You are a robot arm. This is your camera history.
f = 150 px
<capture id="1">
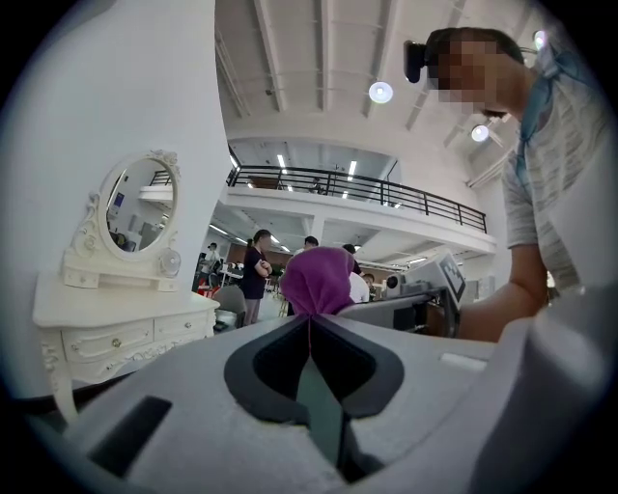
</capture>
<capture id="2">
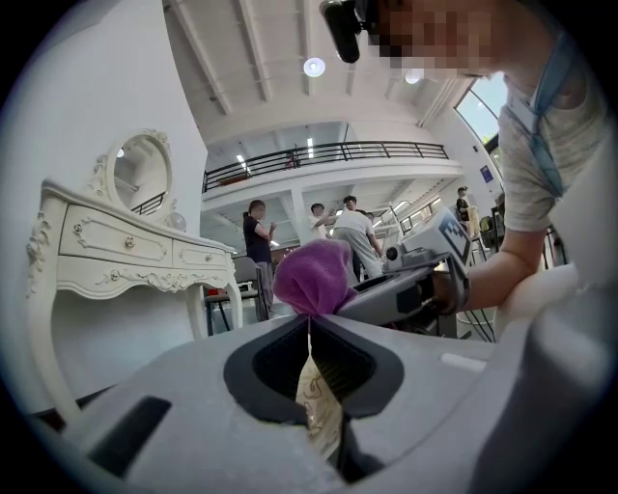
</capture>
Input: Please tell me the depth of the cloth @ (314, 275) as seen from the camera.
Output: Its depth is about 0.10 m.
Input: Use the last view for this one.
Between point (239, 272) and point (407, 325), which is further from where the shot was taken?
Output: My answer is point (239, 272).
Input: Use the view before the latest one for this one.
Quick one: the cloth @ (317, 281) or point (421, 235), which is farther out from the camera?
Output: The more distant is point (421, 235).
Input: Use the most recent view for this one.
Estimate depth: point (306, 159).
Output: 3.43 m from the camera.
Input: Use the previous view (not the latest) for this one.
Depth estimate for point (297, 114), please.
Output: Point (297, 114) sits about 3.71 m away.
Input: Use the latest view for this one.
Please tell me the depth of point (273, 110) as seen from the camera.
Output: Estimated at 3.55 m.
